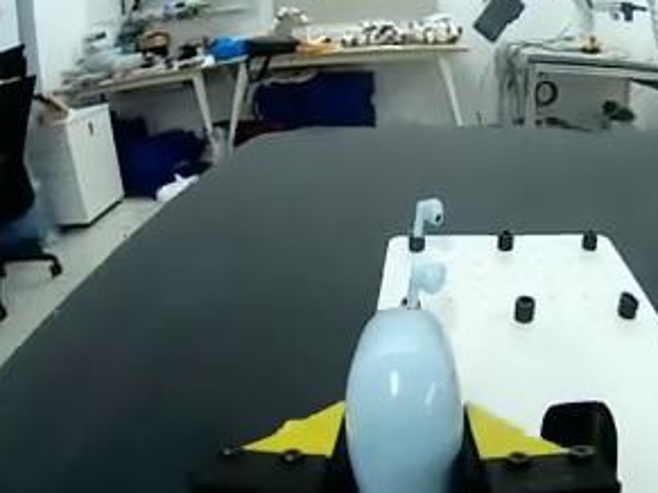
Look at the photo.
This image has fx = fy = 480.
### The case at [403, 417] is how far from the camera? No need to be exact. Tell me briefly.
The camera is separated from the case at [403, 417] by 8 cm.

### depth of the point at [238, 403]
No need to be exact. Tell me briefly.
Measured from the camera, the point at [238, 403] is 22 cm away.

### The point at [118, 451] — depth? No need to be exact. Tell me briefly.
Seen from the camera, the point at [118, 451] lies at a depth of 20 cm.

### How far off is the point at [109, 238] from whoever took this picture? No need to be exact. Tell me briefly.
The camera sees the point at [109, 238] at a depth of 235 cm.

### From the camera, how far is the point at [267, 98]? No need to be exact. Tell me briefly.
The distance between the lens and the point at [267, 98] is 274 cm.

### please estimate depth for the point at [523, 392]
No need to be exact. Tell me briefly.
The range from the camera to the point at [523, 392] is 19 cm.

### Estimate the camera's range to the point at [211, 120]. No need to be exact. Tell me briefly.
The camera is separated from the point at [211, 120] by 300 cm.

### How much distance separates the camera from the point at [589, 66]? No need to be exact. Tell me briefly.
Seen from the camera, the point at [589, 66] lies at a depth of 186 cm.

